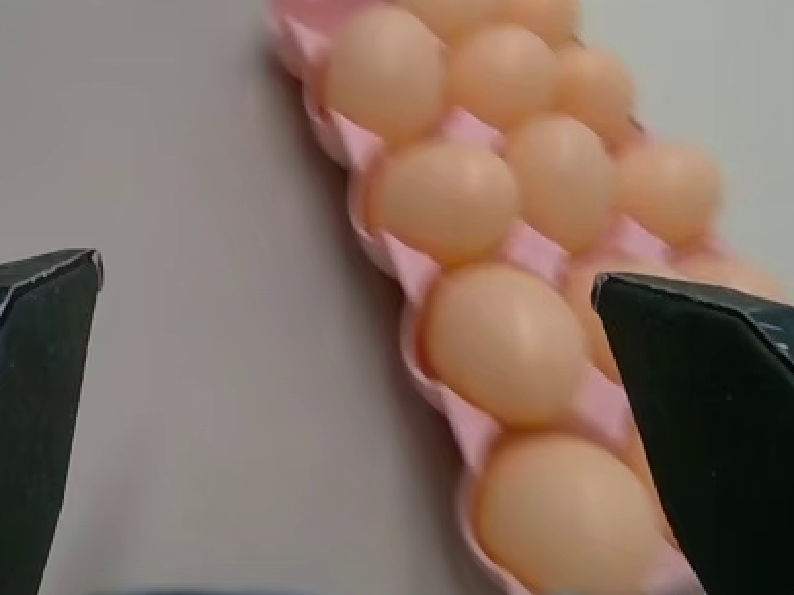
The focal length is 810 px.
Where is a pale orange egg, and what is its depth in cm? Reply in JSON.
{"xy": [563, 165], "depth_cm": 24.5}
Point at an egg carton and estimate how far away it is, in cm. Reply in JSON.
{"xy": [306, 19], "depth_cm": 29.4}
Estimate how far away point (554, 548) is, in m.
0.178
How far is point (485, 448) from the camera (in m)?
0.195
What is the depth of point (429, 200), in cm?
22.1
